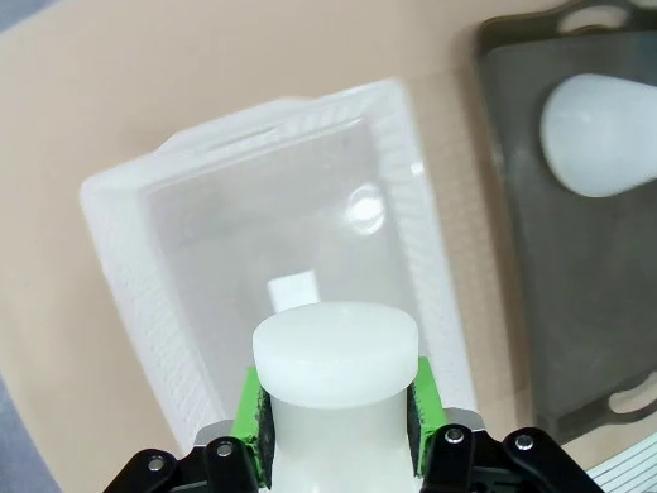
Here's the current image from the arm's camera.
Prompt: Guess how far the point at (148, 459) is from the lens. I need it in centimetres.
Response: 10.0 cm.

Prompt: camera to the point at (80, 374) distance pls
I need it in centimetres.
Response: 35.1 cm.

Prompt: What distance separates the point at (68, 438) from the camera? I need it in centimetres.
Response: 35.9 cm.

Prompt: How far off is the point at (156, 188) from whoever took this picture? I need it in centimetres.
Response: 32.6 cm.

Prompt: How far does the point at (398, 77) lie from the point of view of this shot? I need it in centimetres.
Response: 33.6 cm.

